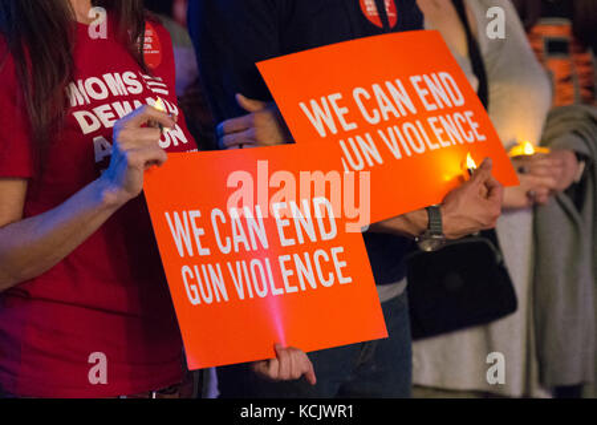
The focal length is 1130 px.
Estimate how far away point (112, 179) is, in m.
1.296
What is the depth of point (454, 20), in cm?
199.1
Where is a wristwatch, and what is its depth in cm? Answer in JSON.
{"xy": [433, 231], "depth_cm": 163.4}
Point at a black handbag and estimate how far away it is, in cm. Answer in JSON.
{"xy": [458, 287], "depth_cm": 194.1}
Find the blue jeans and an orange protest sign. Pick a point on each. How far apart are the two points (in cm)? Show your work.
Blue jeans: pixel (341, 368), depth ≈ 166.4 cm
Orange protest sign: pixel (390, 116), depth ≈ 155.4 cm
Difference in the image plane ≈ 36.8 cm
Depth difference = 166.4 - 155.4 = 11.0 cm
Distance = √(difference in the image plane² + depth difference²) = √(36.8² + 11.0²) = 38.4 cm
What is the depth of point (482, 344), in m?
2.036
